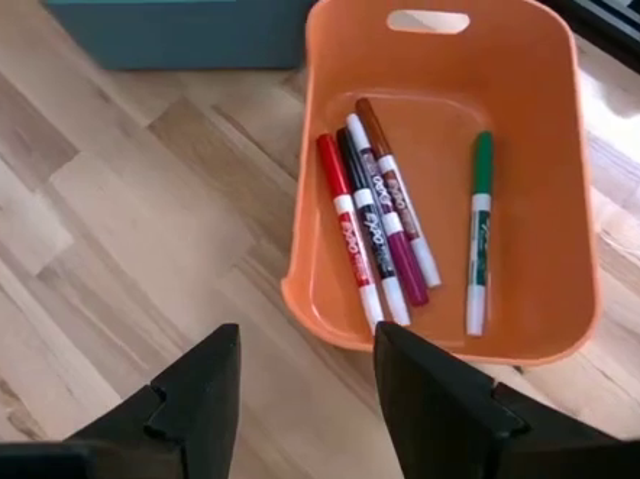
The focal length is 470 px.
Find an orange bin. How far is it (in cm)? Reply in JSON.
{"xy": [449, 313], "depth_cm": 28.1}
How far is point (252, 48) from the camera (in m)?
0.31
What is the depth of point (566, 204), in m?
0.24
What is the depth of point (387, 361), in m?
0.10
